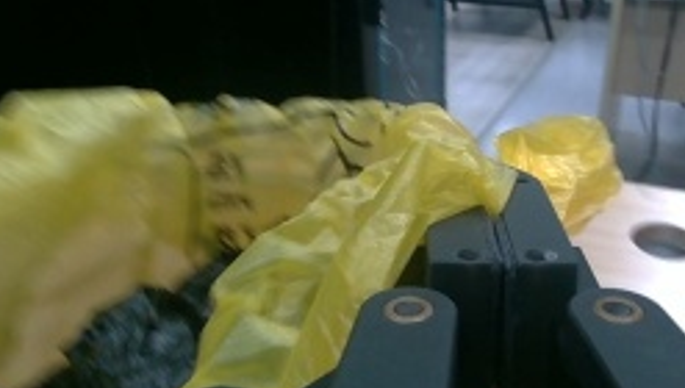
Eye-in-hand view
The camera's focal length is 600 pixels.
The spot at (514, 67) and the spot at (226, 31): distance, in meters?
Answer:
Around 1.637 meters.
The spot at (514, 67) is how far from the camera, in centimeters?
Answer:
Close to 274.0 centimeters.
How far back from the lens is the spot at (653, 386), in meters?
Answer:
It's about 0.056 meters away.
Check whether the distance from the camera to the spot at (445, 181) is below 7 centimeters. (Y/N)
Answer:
N
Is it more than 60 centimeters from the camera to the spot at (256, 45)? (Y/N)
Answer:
Y
